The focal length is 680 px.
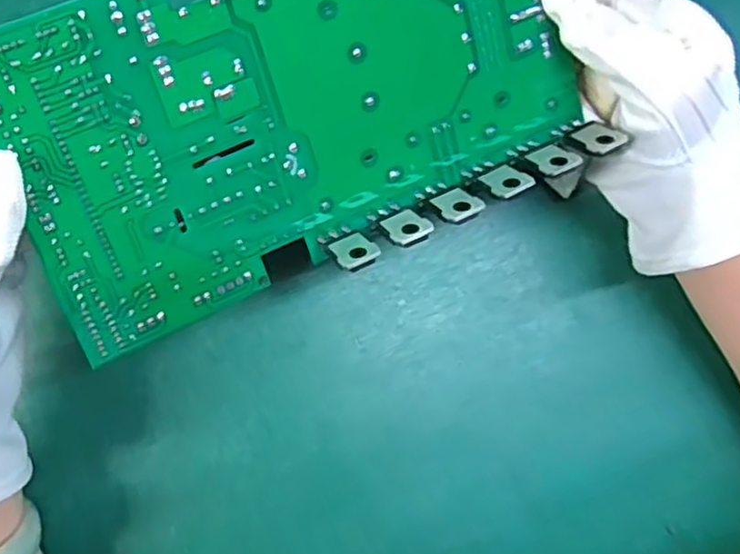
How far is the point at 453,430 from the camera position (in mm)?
360

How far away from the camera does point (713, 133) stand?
28.9 cm

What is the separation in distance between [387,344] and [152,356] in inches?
4.70

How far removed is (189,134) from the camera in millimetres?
236

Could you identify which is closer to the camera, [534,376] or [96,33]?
[96,33]

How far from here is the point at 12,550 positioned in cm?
26.2

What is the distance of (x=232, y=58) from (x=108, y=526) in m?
0.23

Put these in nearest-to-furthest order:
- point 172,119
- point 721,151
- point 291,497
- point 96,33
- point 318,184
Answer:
point 96,33 → point 172,119 → point 318,184 → point 721,151 → point 291,497

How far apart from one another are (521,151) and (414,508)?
0.580ft

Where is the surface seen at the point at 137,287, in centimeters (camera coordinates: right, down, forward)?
(-8.7, 0.4, 24.7)

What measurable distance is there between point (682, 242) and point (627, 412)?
10.0 cm

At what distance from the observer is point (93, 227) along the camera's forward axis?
0.759ft

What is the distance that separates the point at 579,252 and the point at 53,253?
0.27 metres

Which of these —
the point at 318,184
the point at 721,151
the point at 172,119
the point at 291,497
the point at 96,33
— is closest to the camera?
the point at 96,33

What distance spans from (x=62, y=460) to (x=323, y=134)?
0.21 m

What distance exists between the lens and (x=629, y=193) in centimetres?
33.1

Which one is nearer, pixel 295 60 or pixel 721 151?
pixel 295 60

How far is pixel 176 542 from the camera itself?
1.088ft

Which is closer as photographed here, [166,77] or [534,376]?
[166,77]

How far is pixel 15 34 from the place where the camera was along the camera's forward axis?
0.20 metres

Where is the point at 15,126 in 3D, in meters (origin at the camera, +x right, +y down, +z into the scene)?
(-0.117, -0.049, 0.206)

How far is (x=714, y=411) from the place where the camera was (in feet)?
1.25

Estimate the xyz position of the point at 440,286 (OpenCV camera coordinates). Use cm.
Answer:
(3.4, 0.3, 36.9)
